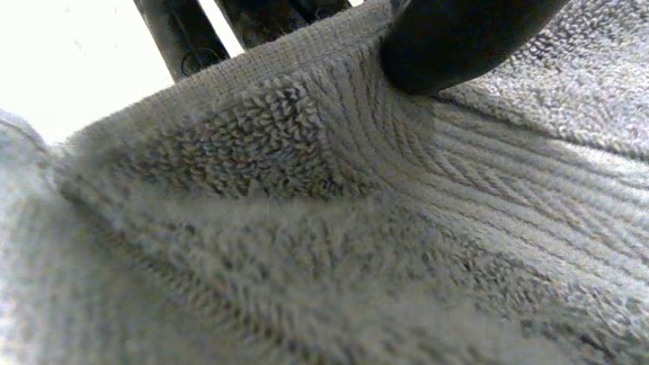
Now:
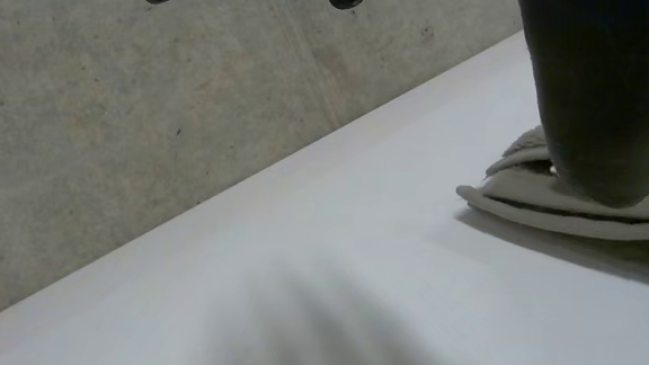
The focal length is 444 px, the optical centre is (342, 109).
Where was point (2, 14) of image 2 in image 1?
out of view
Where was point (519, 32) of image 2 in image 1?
out of view
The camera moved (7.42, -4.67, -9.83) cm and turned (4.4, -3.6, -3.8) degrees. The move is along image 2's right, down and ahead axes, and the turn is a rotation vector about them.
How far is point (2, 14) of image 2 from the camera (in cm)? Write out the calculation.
In image 1: out of view, so can't triangulate
Depth ≈ 50.4 cm
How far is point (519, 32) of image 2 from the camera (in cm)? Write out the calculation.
In image 1: out of view, so can't triangulate
Depth ≈ 81.8 cm
